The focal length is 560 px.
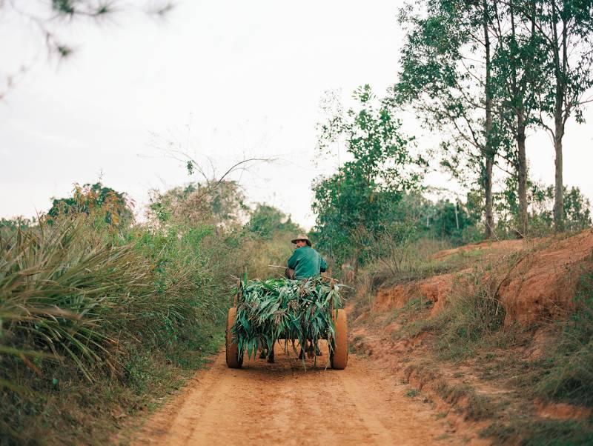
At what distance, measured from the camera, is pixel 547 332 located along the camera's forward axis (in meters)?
7.50

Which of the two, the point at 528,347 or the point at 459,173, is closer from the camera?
the point at 528,347

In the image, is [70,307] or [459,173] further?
[459,173]

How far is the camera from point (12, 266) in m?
5.48

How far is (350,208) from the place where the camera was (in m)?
18.5

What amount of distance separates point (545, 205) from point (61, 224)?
746 inches

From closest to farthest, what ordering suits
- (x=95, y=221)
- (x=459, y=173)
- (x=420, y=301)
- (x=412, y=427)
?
(x=412, y=427)
(x=95, y=221)
(x=420, y=301)
(x=459, y=173)

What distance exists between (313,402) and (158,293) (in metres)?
2.84

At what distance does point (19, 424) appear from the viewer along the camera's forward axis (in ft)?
14.6

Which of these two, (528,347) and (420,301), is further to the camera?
(420,301)

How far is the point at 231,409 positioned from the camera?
6.62m

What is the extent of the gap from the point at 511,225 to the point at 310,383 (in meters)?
8.70

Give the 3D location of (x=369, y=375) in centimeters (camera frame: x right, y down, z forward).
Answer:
(118, 245, 901)

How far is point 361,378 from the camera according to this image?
8.69m

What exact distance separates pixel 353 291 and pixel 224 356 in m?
8.56

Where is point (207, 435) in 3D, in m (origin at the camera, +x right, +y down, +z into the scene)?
(-0.88, 2.10, 5.53)

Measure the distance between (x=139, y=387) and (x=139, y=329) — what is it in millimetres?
1312

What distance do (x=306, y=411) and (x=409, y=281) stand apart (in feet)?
26.5

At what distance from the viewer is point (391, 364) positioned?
966cm

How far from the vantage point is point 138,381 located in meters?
6.67

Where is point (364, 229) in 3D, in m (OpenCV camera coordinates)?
(2.20, 0.20, 18.14)

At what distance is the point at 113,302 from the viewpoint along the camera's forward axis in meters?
6.34

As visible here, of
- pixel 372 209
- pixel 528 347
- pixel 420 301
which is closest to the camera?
pixel 528 347
